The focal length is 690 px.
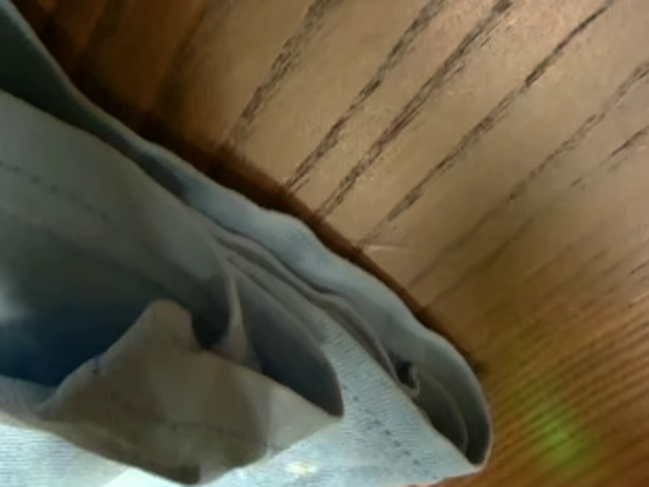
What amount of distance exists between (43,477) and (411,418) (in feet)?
0.250

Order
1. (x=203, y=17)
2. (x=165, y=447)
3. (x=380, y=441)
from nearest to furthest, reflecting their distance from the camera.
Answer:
(x=203, y=17)
(x=165, y=447)
(x=380, y=441)

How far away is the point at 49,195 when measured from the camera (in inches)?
3.62

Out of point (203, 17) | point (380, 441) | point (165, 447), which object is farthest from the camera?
point (380, 441)

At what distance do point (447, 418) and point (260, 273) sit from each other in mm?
53

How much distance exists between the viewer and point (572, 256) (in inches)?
4.84

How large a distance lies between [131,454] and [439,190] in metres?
0.066

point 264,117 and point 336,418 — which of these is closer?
point 264,117

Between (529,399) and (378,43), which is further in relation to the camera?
(529,399)

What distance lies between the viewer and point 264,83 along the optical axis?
9.3 cm

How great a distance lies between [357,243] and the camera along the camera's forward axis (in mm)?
115

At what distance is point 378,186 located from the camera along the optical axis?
107 mm

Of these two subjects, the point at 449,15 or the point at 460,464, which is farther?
the point at 460,464

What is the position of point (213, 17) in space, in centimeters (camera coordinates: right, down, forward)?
(-1.4, -2.8, 8.6)

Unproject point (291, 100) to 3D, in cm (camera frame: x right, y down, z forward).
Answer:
(-0.5, -2.0, 9.5)

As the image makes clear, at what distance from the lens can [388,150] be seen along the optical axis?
0.103 meters

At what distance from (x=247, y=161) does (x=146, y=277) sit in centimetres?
2.4

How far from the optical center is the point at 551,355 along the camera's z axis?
141mm

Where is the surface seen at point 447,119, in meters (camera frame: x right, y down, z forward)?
(0.017, -0.017, 0.101)

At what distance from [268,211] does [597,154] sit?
0.164 ft

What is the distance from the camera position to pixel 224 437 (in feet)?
0.369

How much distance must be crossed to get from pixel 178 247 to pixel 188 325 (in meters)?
0.013

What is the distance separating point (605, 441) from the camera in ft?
0.544
